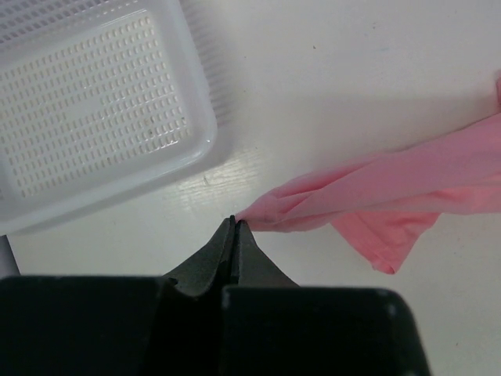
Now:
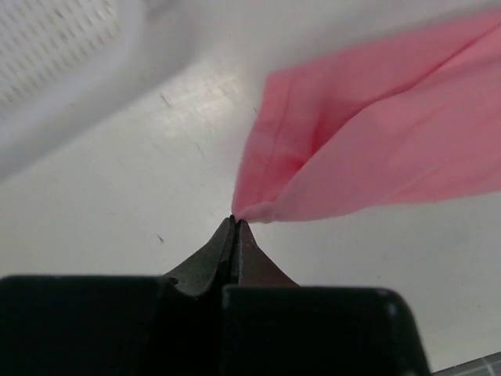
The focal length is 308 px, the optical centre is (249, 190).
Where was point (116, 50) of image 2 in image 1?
[181, 145]
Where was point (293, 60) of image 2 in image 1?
[295, 168]
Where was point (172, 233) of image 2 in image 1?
hidden
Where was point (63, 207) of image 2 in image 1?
[114, 244]
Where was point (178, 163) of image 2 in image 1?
[206, 225]
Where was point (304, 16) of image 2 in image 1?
[304, 143]
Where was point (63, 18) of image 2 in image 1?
[153, 123]
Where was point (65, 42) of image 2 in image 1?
[150, 136]
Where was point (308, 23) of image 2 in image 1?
[306, 147]
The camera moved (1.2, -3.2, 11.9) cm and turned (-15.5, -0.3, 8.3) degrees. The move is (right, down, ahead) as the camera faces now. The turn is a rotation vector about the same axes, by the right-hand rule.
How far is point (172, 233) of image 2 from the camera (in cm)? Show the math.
Same point in image 1: hidden, so can't triangulate
Estimated depth: about 32.3 cm
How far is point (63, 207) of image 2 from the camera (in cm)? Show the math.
Same point in image 1: (114, 244)
Lens distortion: small
With the camera's turn undone = (114, 244) rotated by (15.5, 0.3, -8.3) degrees = (121, 179)
Disparity in x = 121 - 63 = 58 px
Pixels from centre = 121 - 249 = -128 px
Depth = (focal length * move right - pixels from centre * move ahead) / disparity = (308 * 1.2 - (-128) * 11.9) / 58 = (369.6 - (-1523.2)) / 58 = 1892.8 / 58 = 32.6 cm
